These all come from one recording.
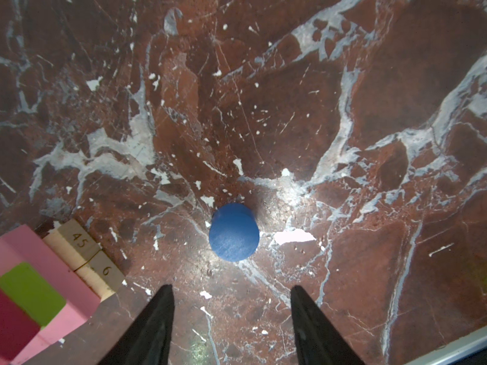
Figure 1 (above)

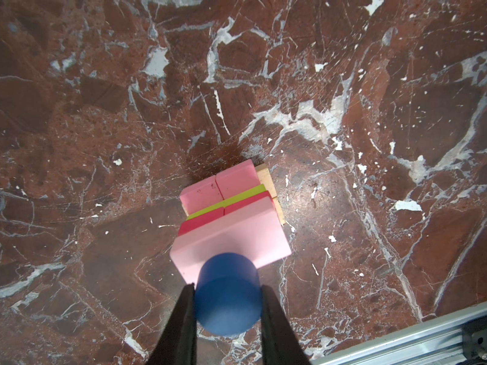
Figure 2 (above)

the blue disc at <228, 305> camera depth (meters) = 0.083
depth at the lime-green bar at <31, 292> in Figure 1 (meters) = 0.095
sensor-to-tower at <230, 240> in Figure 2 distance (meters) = 0.107
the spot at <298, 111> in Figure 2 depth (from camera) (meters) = 0.164
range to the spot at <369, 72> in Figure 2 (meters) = 0.160
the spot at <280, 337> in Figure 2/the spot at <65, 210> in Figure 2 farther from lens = spot at <65, 210> in Figure 2
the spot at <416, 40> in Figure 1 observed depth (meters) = 0.115
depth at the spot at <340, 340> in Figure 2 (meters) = 0.247
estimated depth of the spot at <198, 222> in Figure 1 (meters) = 0.133
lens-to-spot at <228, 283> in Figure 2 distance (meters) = 0.084
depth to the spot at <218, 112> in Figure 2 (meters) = 0.159
